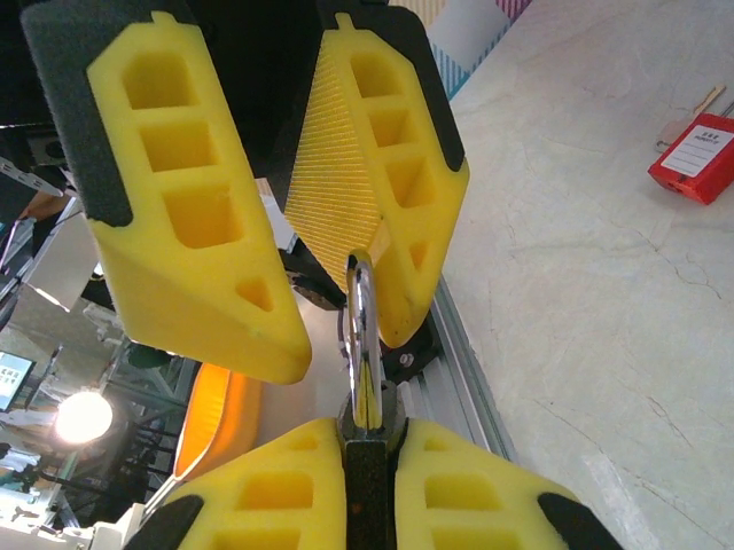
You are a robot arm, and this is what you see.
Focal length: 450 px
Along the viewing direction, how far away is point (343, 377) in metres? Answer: 0.53 m
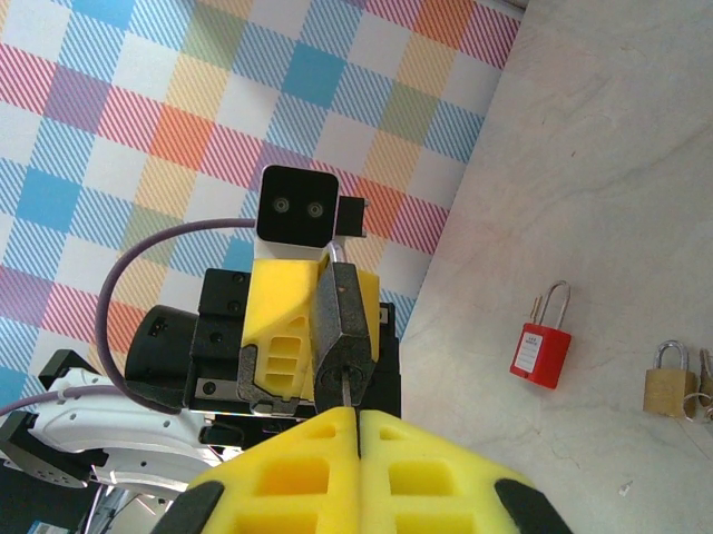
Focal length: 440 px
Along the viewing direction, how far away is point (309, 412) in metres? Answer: 0.19 m
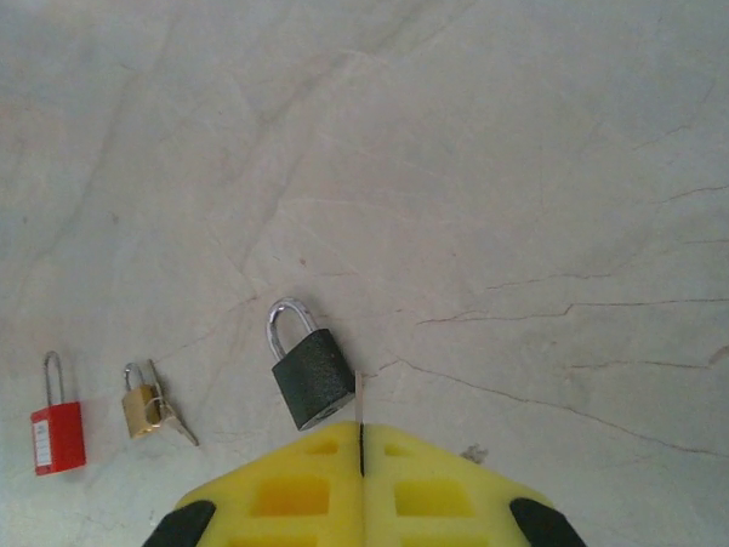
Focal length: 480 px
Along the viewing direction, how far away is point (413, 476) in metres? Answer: 0.07 m
